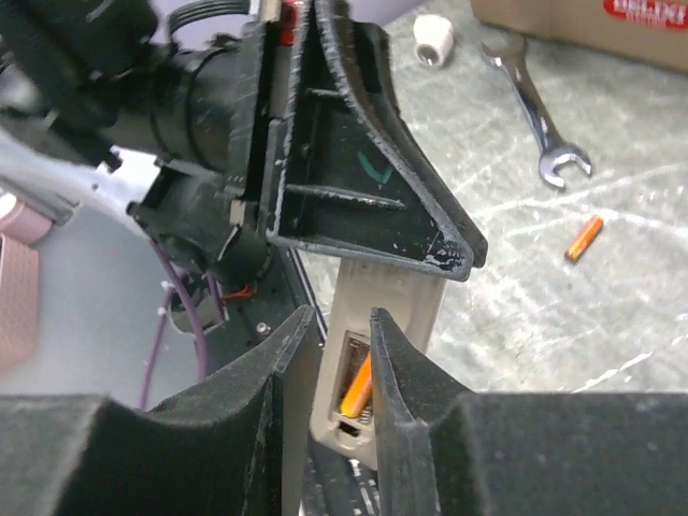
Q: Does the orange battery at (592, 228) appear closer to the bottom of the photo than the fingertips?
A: No
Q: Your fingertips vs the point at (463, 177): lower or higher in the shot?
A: Lower
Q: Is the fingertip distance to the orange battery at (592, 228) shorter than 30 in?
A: Yes
